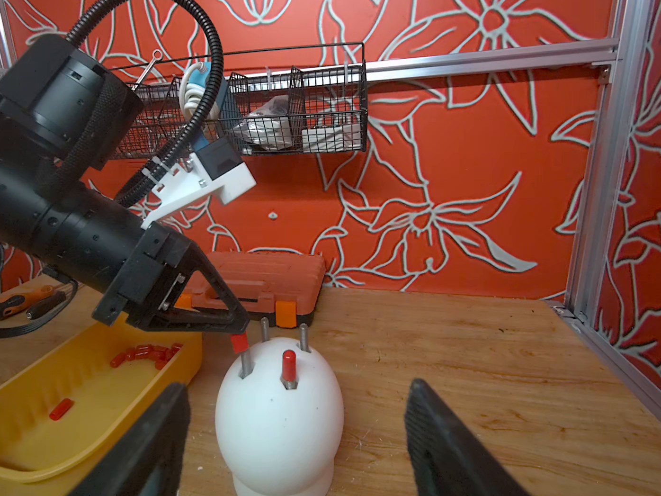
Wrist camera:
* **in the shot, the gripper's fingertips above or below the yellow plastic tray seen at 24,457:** Above.
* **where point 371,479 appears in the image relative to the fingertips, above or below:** Below.
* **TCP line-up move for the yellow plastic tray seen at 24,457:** 11.4in to the left; 10.8in down.
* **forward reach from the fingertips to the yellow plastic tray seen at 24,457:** 5.1in.
